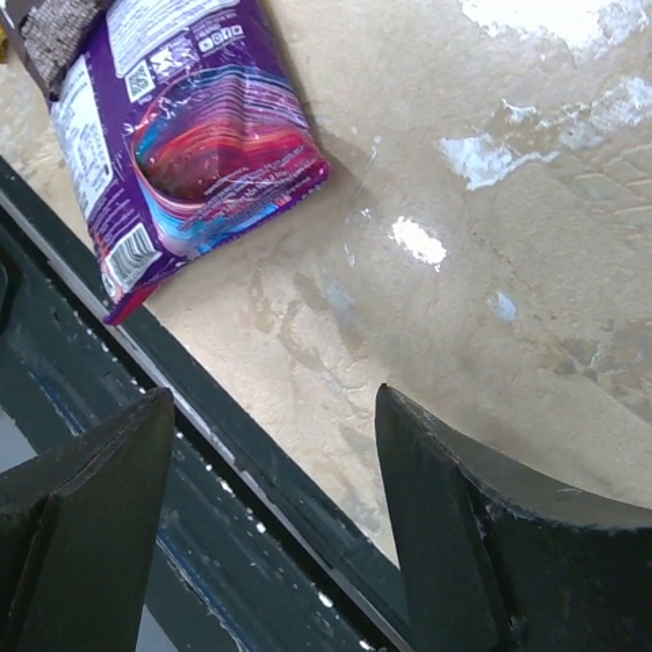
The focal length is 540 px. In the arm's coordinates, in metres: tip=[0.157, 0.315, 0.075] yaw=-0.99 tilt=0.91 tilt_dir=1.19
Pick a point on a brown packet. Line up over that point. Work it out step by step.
Brown packet: at (46, 30)
Where the gripper would land: (376, 359)
Gap right in the picture ≈ -0.130 m
Gap up in the picture ≈ 0.130 m
Picture right, in the arm's axes = (cos(yaw), sin(yaw)) = (cos(-0.99), sin(-0.99)) = (0.549, -0.836)
Picture up, in the arm's axes = (-sin(yaw), cos(yaw)) = (0.836, 0.549)
Move = gap right × picture right + gap up × picture up = -0.130 × (0.549, -0.836) + 0.130 × (0.836, 0.549) = (0.037, 0.180) m
Target = tip + move = (0.157, 0.315) + (0.037, 0.180) = (0.194, 0.495) m
Length of the move = √(0.037² + 0.180²) = 0.184 m
Lined up to begin with (within 0.02 m)? 0.184 ≥ 0.02, so no
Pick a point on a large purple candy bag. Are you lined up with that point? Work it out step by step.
Large purple candy bag: at (189, 146)
Where the gripper would land: (376, 359)
Gap right in the picture ≈ -0.057 m
Gap up in the picture ≈ 0.077 m
Picture right, in the arm's axes = (cos(yaw), sin(yaw)) = (cos(-0.99), sin(-0.99)) = (0.549, -0.836)
Picture up, in the arm's axes = (-sin(yaw), cos(yaw)) = (0.836, 0.549)
Move = gap right × picture right + gap up × picture up = -0.057 × (0.549, -0.836) + 0.077 × (0.836, 0.549) = (0.033, 0.090) m
Target = tip + move = (0.157, 0.315) + (0.033, 0.090) = (0.190, 0.405) m
Length of the move = √(0.033² + 0.090²) = 0.096 m
Lined up (within 0.02 m)? 0.096 ≥ 0.02, so no
